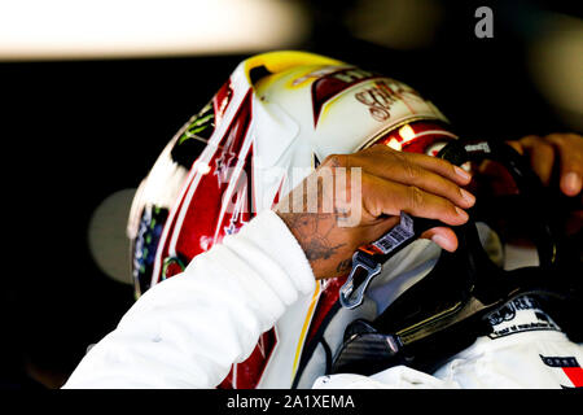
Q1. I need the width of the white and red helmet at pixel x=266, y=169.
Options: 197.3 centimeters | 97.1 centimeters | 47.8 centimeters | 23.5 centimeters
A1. 23.5 centimeters

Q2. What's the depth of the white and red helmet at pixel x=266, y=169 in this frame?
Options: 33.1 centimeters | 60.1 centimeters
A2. 60.1 centimeters

